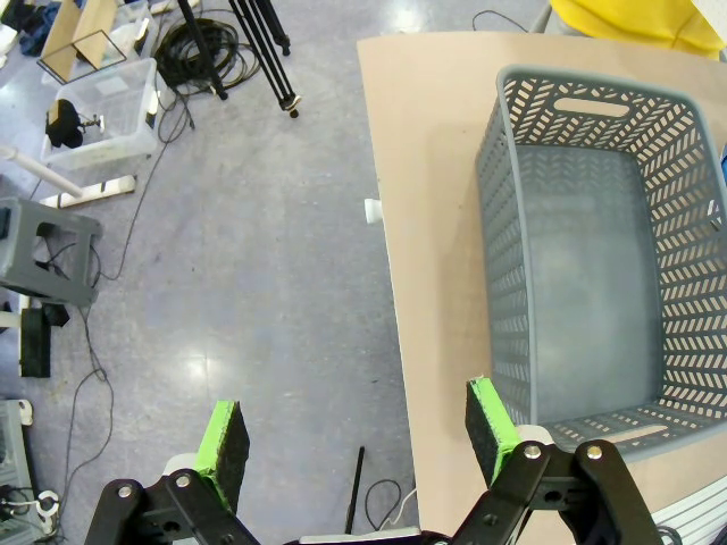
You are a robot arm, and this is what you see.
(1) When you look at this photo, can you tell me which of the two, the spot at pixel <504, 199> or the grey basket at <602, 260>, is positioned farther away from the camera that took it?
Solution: The grey basket at <602, 260> is further.
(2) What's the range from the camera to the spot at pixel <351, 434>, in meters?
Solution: That's 1.191 m.
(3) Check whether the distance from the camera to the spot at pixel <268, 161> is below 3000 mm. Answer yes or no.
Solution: yes
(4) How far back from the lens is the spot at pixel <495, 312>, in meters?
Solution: Roughly 0.339 m from the viewpoint.
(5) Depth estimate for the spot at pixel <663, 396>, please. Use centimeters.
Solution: 33.6 cm.
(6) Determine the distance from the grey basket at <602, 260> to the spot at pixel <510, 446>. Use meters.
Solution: It comes to 0.349 m.
